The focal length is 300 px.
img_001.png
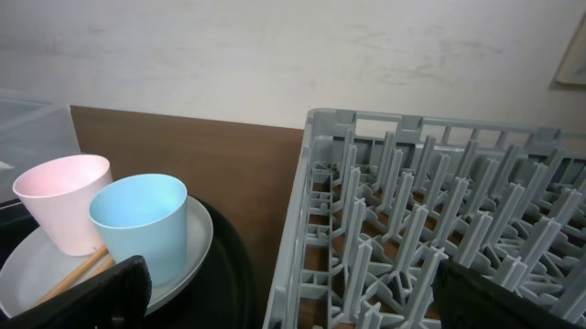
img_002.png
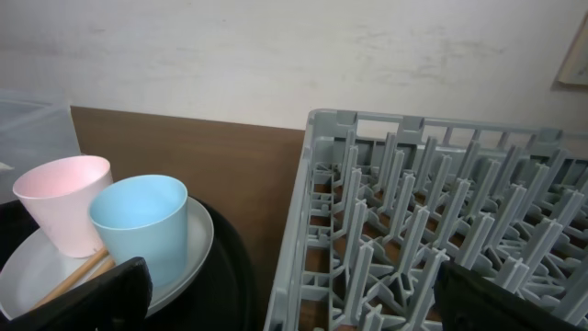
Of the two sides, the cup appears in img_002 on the left.
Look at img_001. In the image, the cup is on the left.
